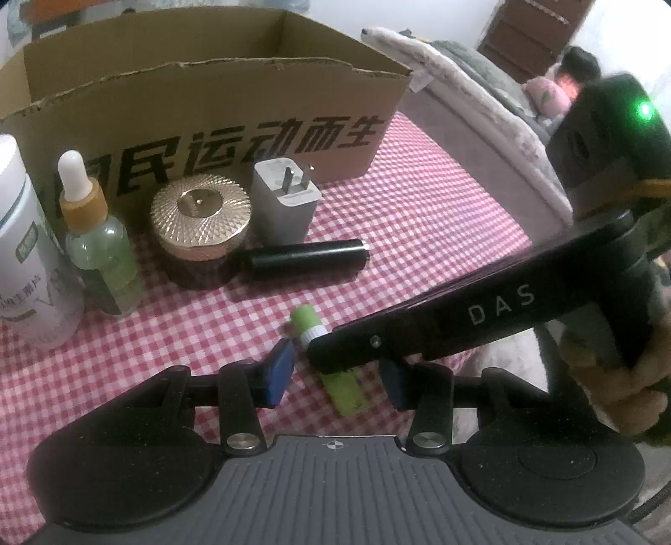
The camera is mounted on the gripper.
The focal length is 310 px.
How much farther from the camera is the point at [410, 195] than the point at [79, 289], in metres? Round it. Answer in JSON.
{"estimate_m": 0.16}
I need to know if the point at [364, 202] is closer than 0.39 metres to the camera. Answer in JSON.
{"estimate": true}
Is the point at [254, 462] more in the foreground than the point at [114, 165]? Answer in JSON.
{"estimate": true}
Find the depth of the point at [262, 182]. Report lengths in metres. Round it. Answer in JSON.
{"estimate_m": 0.17}
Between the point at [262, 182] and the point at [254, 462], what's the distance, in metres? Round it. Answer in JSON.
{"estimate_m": 0.15}
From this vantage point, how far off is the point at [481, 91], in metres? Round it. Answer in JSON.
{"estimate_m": 0.50}
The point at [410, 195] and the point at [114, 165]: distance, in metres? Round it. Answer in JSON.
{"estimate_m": 0.24}
